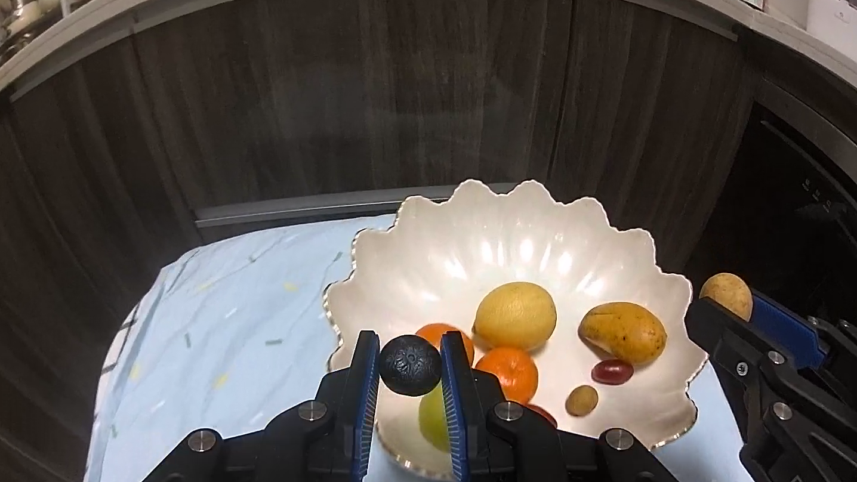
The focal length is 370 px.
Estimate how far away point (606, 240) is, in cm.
30.6
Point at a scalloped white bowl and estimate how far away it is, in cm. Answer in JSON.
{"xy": [441, 256], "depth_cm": 33.4}
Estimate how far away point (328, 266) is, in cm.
36.0
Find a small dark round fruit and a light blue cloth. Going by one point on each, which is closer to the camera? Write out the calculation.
Small dark round fruit: pixel (408, 364), depth ≈ 11.2 cm
Light blue cloth: pixel (229, 340), depth ≈ 29.4 cm
Depths: 11.2 < 29.4
Answer: small dark round fruit
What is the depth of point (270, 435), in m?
0.065
